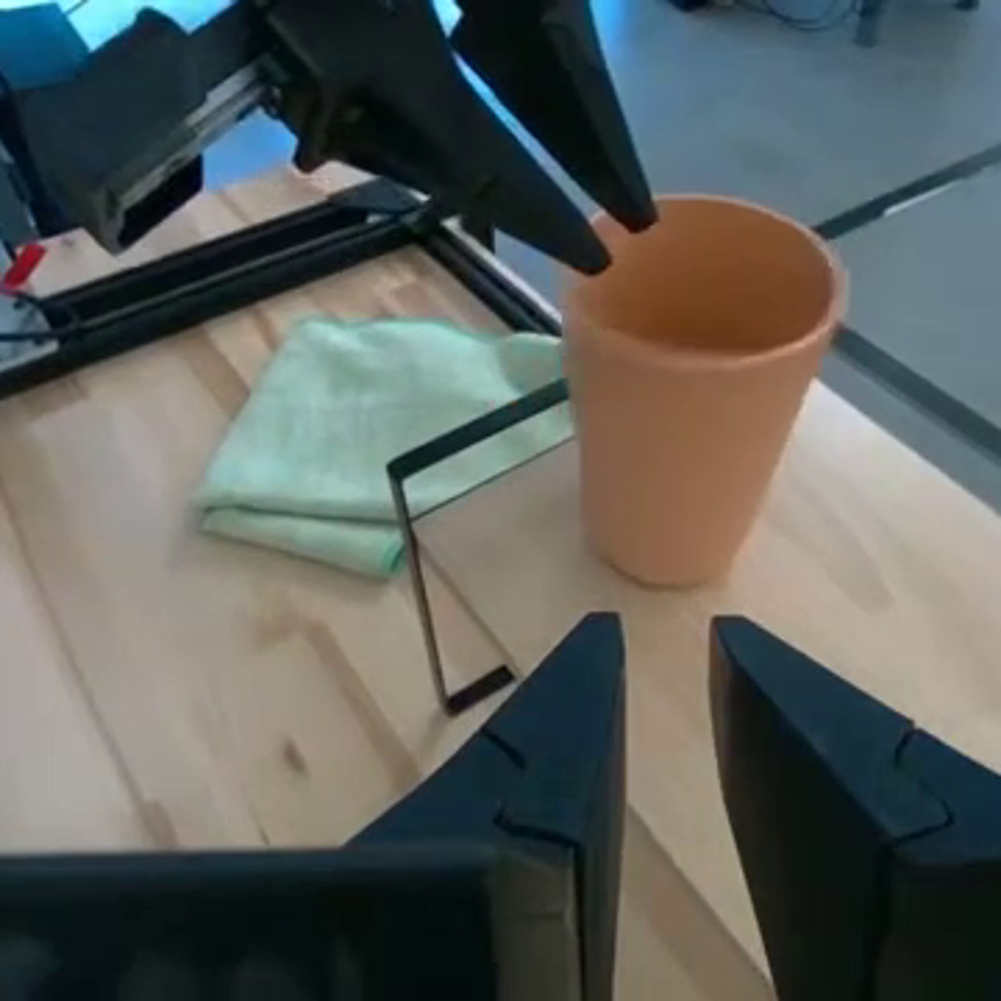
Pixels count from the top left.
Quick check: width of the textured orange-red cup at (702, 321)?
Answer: 7.3 cm, roughly.
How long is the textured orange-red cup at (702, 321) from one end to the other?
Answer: Around 13.1 cm long.
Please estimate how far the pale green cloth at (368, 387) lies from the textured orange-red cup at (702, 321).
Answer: About 36.1 cm.
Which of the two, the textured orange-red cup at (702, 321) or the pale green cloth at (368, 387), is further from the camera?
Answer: The pale green cloth lies farther out.
